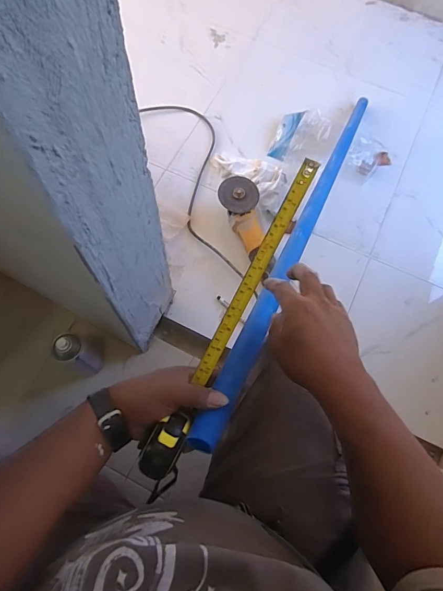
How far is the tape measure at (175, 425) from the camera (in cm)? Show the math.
Edge pixels: (306, 159), (147, 502)
Real size ~ 41.1 cm
Size in the image = sqrt((306 - 147)**2 + (502 - 159)**2) = 378 px
Focal length ~ 380 px
Distance = focal length * real size / size in the image = 380 * 41.1 / 378 = 41.3 cm
